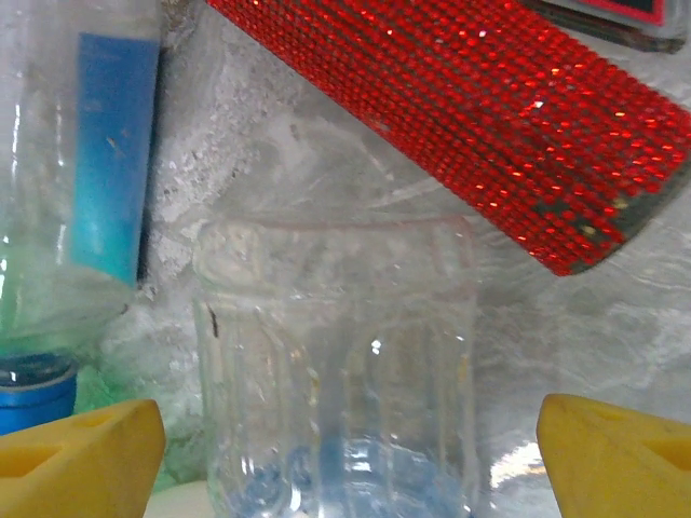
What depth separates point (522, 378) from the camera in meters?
0.113

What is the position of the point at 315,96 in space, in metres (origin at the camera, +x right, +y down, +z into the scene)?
(-0.009, -0.049, 0.127)

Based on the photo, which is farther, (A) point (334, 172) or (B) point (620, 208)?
(A) point (334, 172)

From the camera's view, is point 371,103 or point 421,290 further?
point 421,290

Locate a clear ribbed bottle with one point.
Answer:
(340, 367)

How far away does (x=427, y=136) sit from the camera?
0.271ft

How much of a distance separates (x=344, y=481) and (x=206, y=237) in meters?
0.092

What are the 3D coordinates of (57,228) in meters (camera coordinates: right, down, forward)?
(-0.123, -0.013, 0.178)

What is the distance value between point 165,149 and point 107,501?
0.115 meters

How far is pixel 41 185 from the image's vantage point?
178 millimetres

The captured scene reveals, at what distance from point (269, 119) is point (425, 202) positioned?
0.188 ft

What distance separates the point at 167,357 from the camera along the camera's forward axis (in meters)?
0.163

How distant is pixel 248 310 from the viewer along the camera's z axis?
13.4cm

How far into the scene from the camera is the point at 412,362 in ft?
0.405

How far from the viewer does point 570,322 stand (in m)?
0.107

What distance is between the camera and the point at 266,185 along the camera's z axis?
0.138 meters

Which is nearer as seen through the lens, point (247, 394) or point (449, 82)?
point (449, 82)

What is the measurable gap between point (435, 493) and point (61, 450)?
0.096m
